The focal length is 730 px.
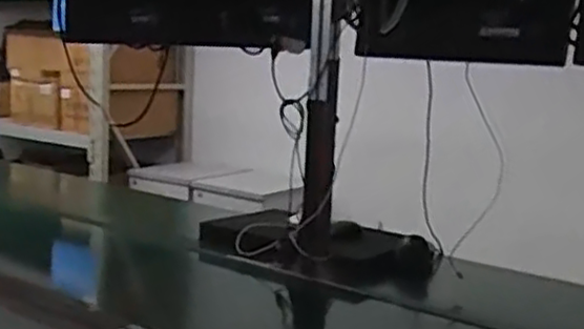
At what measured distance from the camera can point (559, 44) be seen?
118.7 centimetres

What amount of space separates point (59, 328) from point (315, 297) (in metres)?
0.494

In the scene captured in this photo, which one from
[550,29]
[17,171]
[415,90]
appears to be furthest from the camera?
[17,171]

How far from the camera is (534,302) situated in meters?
1.336

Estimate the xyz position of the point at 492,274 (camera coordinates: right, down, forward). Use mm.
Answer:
(391, 216, 1444)

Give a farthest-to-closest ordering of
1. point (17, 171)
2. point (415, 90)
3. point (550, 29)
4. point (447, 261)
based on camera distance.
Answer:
point (17, 171), point (447, 261), point (415, 90), point (550, 29)

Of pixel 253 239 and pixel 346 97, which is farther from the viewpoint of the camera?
pixel 253 239

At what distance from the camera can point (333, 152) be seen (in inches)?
56.88

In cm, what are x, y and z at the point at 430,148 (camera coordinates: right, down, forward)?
(28.1, -3.2, 150.7)

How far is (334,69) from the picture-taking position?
139.9 centimetres

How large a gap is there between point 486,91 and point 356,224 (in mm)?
429

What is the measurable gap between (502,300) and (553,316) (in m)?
0.122

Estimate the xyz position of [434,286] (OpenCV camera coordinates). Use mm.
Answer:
(287, 247, 1485)

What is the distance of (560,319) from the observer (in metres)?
1.260

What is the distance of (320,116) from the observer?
1415 mm

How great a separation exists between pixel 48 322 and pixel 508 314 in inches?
31.46

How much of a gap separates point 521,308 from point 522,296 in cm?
4.4

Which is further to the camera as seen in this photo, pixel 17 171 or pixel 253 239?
pixel 17 171

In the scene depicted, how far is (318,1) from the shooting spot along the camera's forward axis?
1392mm

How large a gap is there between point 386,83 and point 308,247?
0.343m

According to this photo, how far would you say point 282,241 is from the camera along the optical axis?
1462 mm

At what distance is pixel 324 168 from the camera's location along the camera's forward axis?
4.756 feet

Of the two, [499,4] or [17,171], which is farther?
[17,171]
